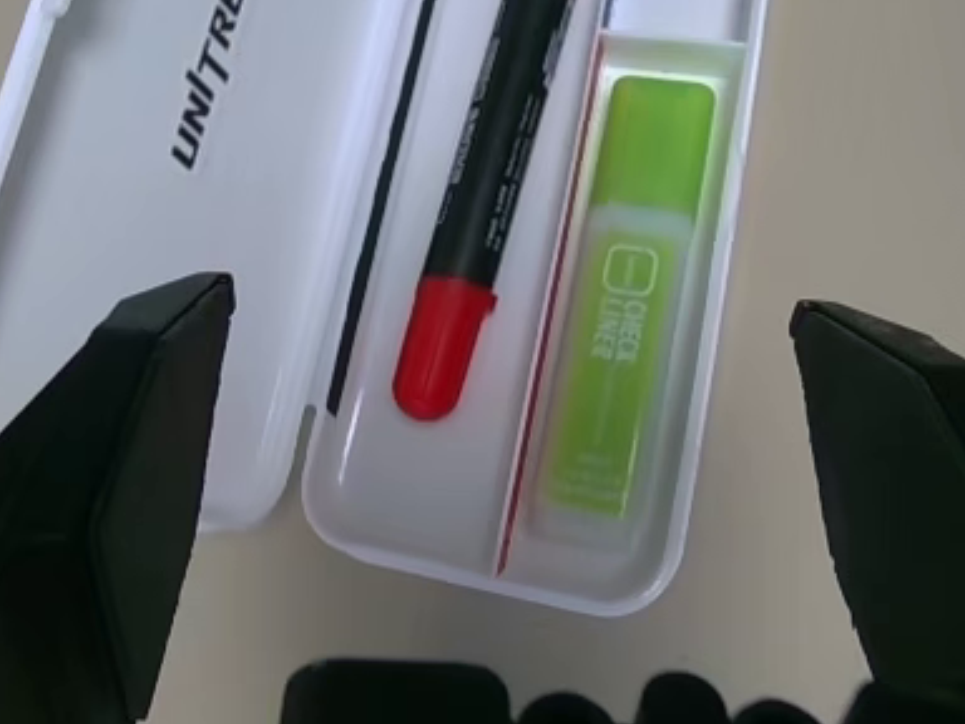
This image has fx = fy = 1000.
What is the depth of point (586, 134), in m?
0.241
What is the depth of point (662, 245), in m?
0.225
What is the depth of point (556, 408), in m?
0.220
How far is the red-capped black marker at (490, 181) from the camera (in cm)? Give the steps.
Physical size ≈ 1.7 cm
Opposite edges: (450, 171), (517, 189)
Size in pixels = √((517 - 450)² + (189 - 171)²) = 69 px
Depth = focal length · physical size / size in pixels = 1000 · 1.7 / 69 = 24.6 cm
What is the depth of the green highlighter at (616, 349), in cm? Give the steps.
Physical size ≈ 11.0 cm
Opposite edges: (583, 540), (664, 77)
Size in pixels = √((664 - 583)² + (540 - 77)²) = 470 px
Depth = focal length · physical size / size in pixels = 1000 · 11.0 / 470 = 23.4 cm
